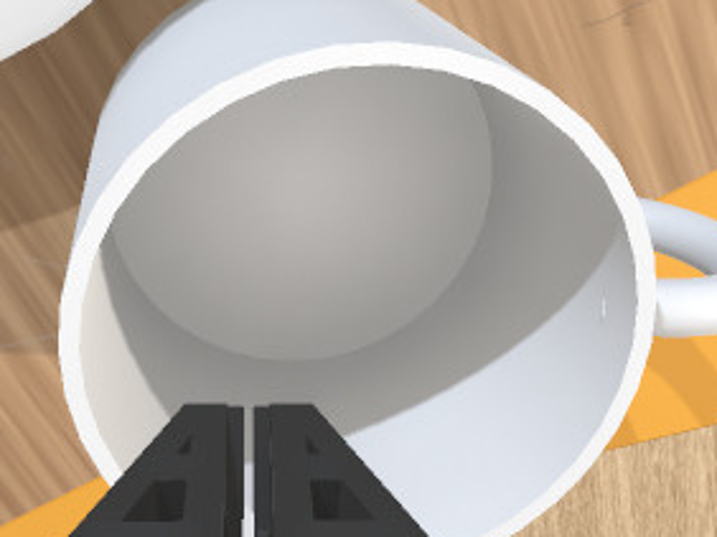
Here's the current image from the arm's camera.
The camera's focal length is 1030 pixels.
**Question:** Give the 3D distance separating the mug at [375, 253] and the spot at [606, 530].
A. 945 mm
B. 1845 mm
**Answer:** A.

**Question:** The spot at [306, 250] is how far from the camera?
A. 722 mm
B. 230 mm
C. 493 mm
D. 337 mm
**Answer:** B.

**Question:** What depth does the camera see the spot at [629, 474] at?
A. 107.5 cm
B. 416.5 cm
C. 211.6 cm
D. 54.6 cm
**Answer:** A.

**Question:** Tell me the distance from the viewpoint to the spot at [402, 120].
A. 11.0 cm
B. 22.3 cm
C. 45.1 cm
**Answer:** B.

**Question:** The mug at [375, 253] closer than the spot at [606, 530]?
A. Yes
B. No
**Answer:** A.

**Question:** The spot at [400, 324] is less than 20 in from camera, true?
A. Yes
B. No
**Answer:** A.

